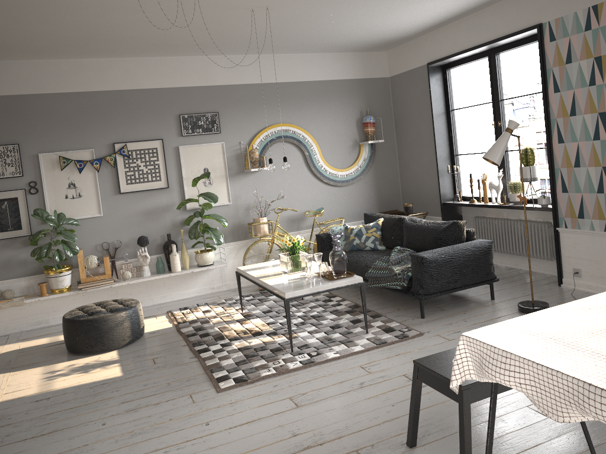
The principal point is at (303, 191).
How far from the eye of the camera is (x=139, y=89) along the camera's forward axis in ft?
20.7

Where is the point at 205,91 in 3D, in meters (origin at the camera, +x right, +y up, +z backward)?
(-1.23, 1.26, -6.63)

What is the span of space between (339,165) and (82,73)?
349 cm

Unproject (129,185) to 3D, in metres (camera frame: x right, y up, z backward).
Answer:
(-2.08, 0.07, -6.27)

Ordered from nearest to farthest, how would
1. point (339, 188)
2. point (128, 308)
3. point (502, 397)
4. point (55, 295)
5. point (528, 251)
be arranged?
point (502, 397) → point (528, 251) → point (128, 308) → point (55, 295) → point (339, 188)

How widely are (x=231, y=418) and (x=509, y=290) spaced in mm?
3302

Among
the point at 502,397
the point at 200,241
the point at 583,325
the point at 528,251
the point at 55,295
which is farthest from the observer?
the point at 200,241

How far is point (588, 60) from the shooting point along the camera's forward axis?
4730mm

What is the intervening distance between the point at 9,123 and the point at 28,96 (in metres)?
0.36

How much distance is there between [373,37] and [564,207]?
3080 millimetres

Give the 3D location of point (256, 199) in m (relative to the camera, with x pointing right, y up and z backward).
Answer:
(-0.61, -0.11, -6.91)

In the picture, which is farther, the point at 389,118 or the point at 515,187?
the point at 389,118

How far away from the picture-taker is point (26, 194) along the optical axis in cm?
586

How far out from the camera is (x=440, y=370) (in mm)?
2544

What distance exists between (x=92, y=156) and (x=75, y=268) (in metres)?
1.31

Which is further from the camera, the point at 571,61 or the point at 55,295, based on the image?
the point at 55,295

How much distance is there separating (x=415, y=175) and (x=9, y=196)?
201 inches

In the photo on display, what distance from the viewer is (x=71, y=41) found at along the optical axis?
5272mm

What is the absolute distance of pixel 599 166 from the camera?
15.6ft

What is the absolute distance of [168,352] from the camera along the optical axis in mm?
4616

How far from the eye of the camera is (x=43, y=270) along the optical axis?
576 cm

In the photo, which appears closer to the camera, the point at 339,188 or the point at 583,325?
the point at 583,325

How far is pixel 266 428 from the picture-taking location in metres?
3.10
